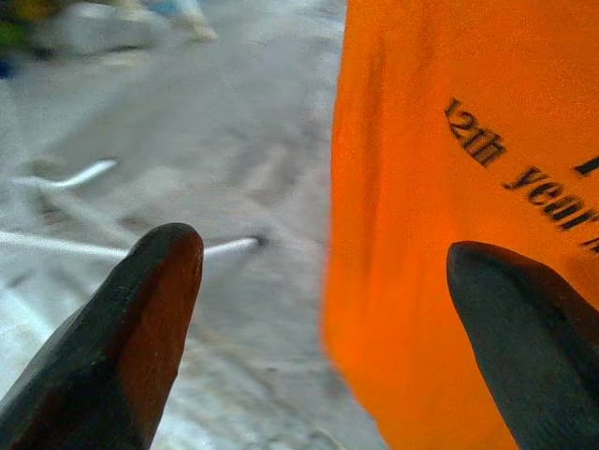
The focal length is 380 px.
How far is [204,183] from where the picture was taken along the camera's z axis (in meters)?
1.020

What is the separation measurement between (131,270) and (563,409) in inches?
3.10

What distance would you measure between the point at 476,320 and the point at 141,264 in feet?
0.239

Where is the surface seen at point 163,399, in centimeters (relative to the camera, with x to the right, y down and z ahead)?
(-2.8, 3.5, 7.6)

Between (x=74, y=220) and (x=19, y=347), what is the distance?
0.321 metres

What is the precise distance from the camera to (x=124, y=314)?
62 millimetres

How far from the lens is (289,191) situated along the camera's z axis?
38.75 inches

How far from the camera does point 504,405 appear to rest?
76mm

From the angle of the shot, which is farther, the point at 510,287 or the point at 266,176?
the point at 266,176

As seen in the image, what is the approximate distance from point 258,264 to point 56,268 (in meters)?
0.495

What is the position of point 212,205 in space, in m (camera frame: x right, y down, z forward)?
(-0.236, -0.053, 0.975)

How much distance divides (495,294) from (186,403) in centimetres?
77.7

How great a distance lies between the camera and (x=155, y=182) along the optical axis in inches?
40.75

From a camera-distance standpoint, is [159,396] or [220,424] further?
[220,424]

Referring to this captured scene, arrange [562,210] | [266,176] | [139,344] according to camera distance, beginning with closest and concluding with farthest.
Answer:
[139,344] → [562,210] → [266,176]

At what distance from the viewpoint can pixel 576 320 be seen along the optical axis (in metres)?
0.063

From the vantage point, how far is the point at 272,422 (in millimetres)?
702

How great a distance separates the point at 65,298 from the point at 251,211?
47.3 cm

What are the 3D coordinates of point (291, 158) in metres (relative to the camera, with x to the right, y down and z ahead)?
(-0.037, -0.186, 1.051)

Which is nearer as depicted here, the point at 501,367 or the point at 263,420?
the point at 501,367

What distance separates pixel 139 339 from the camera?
62 millimetres

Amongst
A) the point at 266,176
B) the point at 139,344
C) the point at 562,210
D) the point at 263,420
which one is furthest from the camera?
the point at 266,176

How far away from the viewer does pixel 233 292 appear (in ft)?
2.798
